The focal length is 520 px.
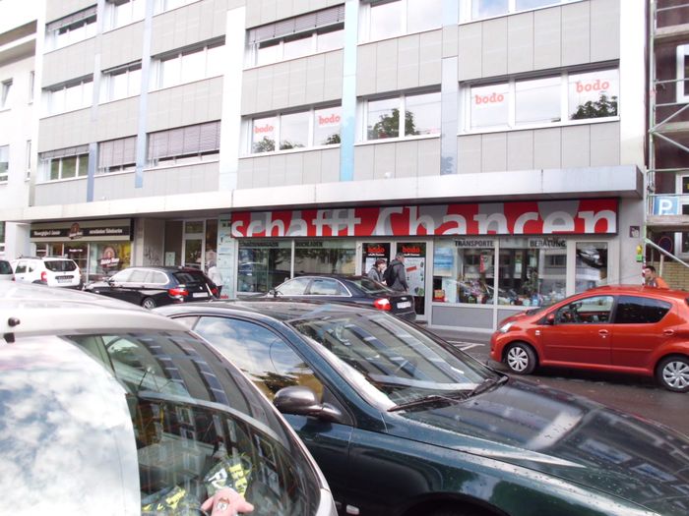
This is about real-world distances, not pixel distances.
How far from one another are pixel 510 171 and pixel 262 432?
37.6 feet

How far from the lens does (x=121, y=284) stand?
575 inches

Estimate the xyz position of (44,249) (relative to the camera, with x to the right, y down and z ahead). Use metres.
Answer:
(-14.67, -0.43, 25.22)

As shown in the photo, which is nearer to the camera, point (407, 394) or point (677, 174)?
point (407, 394)

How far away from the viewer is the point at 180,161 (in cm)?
1919

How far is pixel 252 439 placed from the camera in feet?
5.85

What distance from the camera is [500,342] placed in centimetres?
851

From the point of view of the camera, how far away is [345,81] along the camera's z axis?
50.4 ft

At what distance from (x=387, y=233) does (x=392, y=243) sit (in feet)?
1.21

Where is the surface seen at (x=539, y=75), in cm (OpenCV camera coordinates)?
(488, -457, 1286)

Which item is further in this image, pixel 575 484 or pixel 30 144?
pixel 30 144

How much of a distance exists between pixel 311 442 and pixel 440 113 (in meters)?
12.6

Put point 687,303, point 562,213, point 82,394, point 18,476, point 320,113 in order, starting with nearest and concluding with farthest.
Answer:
point 18,476 < point 82,394 < point 687,303 < point 562,213 < point 320,113

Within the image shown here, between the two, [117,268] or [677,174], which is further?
[117,268]

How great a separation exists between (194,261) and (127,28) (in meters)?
10.0

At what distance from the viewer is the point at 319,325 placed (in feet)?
10.4

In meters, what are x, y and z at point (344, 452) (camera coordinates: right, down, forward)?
(0.00, 0.93, 2.45)

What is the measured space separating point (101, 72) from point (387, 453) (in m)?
24.0

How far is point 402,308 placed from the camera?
34.2 feet

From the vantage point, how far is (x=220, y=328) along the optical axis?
333 cm

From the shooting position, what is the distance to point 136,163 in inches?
803

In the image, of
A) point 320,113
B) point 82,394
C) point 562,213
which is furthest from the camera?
point 320,113

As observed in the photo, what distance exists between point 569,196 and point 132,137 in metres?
16.7
